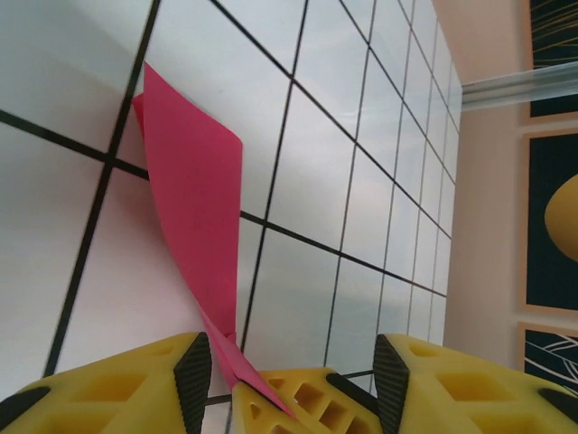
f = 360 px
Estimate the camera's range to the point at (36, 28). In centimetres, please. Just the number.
12.1
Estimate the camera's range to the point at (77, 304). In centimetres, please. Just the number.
13.2
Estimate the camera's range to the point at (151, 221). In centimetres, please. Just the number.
15.7
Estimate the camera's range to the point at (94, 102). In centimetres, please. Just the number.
13.6
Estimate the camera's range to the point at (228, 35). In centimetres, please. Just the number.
19.2
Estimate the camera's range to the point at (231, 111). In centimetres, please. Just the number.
19.5
